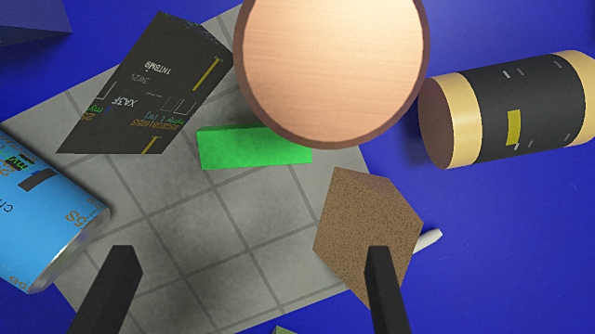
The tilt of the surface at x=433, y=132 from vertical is 0°.
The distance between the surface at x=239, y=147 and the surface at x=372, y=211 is 3.7 in.
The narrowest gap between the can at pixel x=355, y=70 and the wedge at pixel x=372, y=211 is 1.8 in.
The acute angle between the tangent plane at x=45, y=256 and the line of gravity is 67°.
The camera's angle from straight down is 17°.
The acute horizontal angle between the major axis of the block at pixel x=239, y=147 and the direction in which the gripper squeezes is 4°.
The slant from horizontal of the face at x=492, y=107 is 20°.
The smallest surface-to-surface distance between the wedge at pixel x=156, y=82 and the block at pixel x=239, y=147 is 0.4 in.
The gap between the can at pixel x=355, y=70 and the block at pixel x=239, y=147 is 0.4 in.
